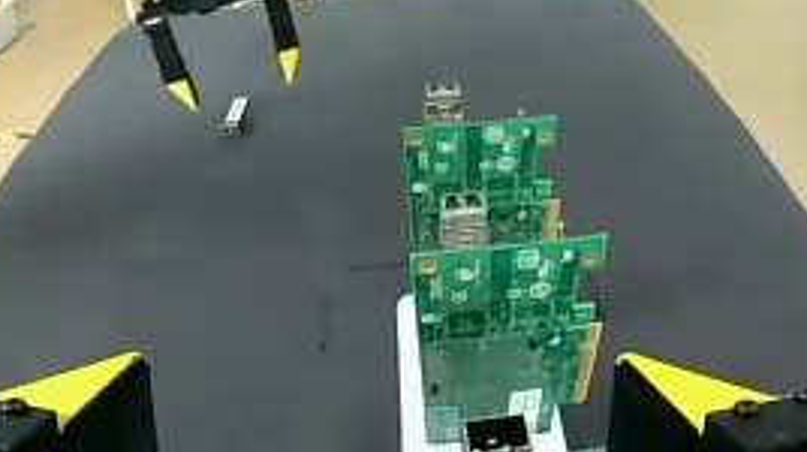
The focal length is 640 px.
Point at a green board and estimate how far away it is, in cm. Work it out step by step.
Position in the image: (462, 164)
Edges: (408, 186), (547, 180)
Size in the image = sqrt((547 - 408)**2 + (186 - 180)**2) = 139 px
Real size ~ 6.1 cm
Distance from the camera = focal length * real size / size in the image = 640 * 6.1 / 139 = 28.1 cm
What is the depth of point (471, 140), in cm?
26.3
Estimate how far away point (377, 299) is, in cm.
37.9
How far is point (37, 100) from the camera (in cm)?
235.5
